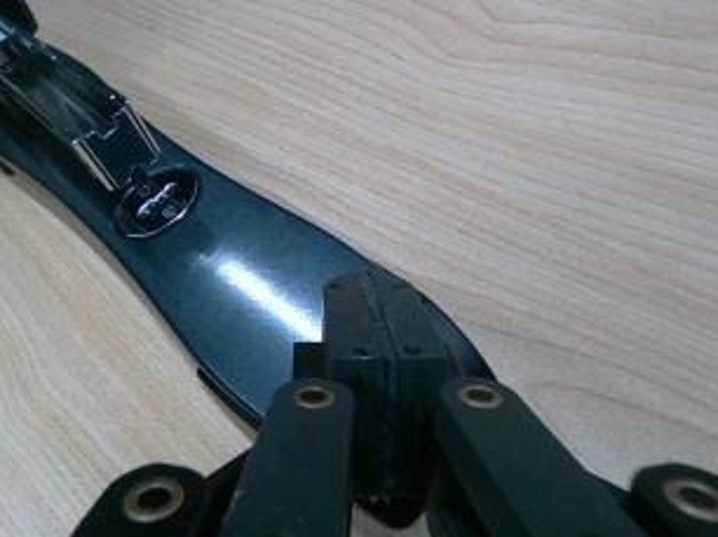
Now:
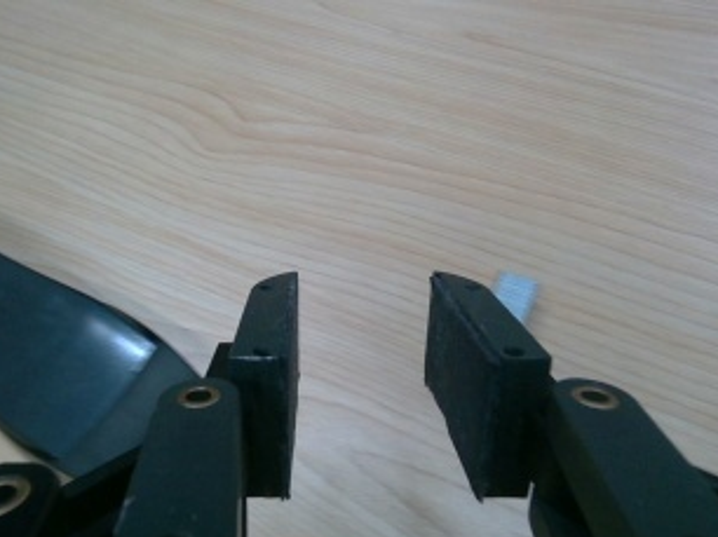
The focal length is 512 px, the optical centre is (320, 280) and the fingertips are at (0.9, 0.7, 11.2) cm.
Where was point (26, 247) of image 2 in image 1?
[228, 159]
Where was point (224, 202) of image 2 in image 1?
[475, 121]
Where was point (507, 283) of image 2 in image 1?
out of view
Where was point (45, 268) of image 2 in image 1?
[254, 185]
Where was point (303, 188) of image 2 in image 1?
[591, 109]
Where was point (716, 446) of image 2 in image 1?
out of view
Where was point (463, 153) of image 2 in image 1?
out of view
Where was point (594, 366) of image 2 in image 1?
out of view
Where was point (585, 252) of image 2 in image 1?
out of view
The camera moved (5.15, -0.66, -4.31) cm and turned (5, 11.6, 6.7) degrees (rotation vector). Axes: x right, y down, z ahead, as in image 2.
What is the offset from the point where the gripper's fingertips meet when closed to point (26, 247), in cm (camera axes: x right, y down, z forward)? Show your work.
Match in image 1: (228, 159)
Lens distortion: small
Corrected for the turn = (228, 159) rotated by (-5, -11.6, -6.7) degrees = (106, 218)
Shift in x = 106 - 26 = 80 px
Pixels from centre = 106 - 320 = -214 px
Depth = (focal length · move right - pixels from centre · move ahead) / shift = (512 · 5.15 - (-214) · (-4.31)) / 80 = (2636.8 - 922.34) / 80 = 1714.46 / 80 = 21.4 cm
Right of the camera = (x - centre x) · depth / focal length = (26 - 320) · 21.4 / 512 = -12.3 cm
Down from the camera = (y - centre y) · depth / focal length = (247 - 280) · 21.4 / 512 = -1.4 cm
From the fingertips = (right, down, depth) - fingertips = (-12.3, -1.4, 21.4) - (0.9, 0.7, 11.2) = (-13.2, -2.1, 10.2) cm
Between the fingers? no
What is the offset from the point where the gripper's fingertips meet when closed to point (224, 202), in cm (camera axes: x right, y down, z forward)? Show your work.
Match in image 1: (475, 121)
Lens distortion: small
Corrected for the turn = (475, 121) rotated by (-5, -11.6, -6.7) degrees = (349, 163)
Shift in x = 349 - 224 = 125 px
Pixels from centre = 349 - 320 = 29 px
Depth = (focal length · move right - pixels from centre · move ahead) / shift = (512 · 5.15 - 29 · (-4.31)) / 125 = (2636.8 - (-124.99)) / 125 = 2761.79 / 125 = 22.1 cm
Right of the camera = (x - centre x) · depth / focal length = (224 - 320) · 22.1 / 512 = -4.1 cm
Down from the camera = (y - centre y) · depth / focal length = (202 - 280) · 22.1 / 512 = -3.4 cm
From the fingertips = (right, down, depth) - fingertips = (-4.1, -3.4, 22.1) - (0.9, 0.7, 11.2) = (-5.0, -4.1, 10.9) cm
Between the fingers? no
